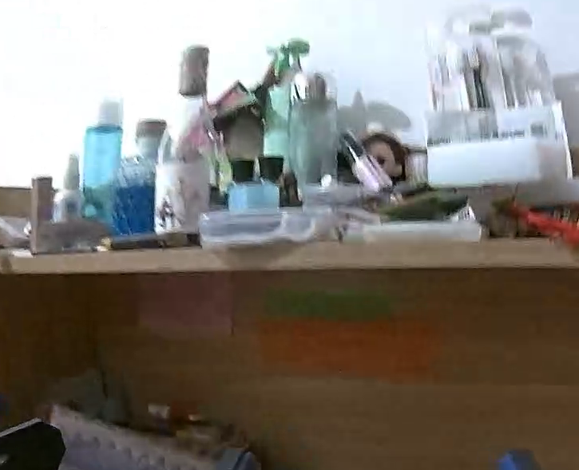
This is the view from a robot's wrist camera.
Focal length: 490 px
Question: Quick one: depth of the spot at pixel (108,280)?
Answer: Around 654 mm.

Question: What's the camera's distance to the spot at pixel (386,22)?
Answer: Around 522 mm.

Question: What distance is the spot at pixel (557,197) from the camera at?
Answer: Around 276 mm.

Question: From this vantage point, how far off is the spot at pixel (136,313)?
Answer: Around 633 mm.

